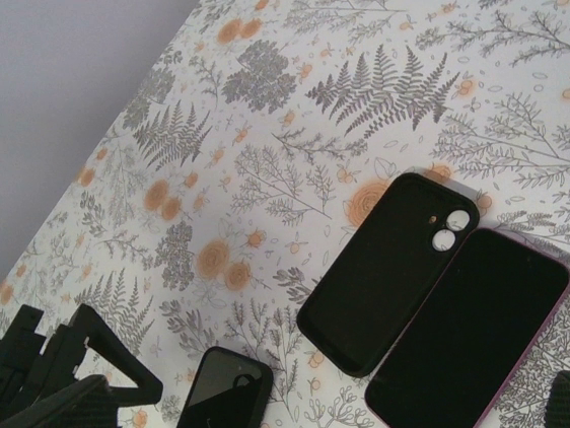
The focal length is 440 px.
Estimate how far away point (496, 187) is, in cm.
31.1
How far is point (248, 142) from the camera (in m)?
0.467
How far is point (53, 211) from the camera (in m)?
0.642
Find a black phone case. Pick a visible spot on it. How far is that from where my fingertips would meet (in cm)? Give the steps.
Where the fingertips would meet: pixel (335, 402), depth ~ 9.5 cm
Black phone case: pixel (361, 304), depth ~ 32.4 cm
Forward = object depth - fingertip depth = 32.4 - 9.5 = 22.9 cm
Right of the fingertips ~ 2.4 cm
Down from the fingertips ~ 0.9 cm
Total distance = sqrt(forward**2 + right**2 + down**2) = sqrt(22.9**2 + 2.4**2 + 0.9**2) = 23.0 cm
